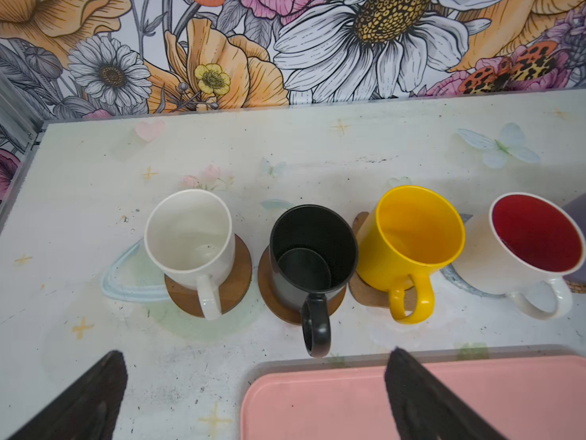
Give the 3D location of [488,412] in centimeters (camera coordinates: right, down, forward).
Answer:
(19.0, 17.8, 29.6)

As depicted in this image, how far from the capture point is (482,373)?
310 mm

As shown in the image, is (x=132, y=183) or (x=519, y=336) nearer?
(x=519, y=336)

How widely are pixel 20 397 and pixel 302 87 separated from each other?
555mm

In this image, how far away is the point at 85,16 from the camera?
33.4 centimetres

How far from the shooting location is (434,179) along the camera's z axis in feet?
1.42

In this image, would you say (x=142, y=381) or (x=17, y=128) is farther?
(x=17, y=128)

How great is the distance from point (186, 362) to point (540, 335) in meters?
0.40

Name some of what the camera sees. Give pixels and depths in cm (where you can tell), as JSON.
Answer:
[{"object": "tan paw coaster", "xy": [366, 288], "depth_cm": 33.8}, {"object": "white cup", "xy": [189, 236]}, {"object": "black cup", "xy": [313, 249], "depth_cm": 33.4}, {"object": "yellow cup", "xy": [410, 232]}]

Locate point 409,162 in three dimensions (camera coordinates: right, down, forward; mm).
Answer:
(178, -84, 446)

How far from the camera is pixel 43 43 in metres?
0.35

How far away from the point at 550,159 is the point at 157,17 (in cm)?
62.1

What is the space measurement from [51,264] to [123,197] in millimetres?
122

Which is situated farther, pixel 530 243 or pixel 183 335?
pixel 530 243

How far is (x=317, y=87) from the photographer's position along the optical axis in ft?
1.61

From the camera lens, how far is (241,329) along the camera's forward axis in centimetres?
30.7

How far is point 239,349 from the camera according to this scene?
29.7 cm

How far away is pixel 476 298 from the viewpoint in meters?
0.35
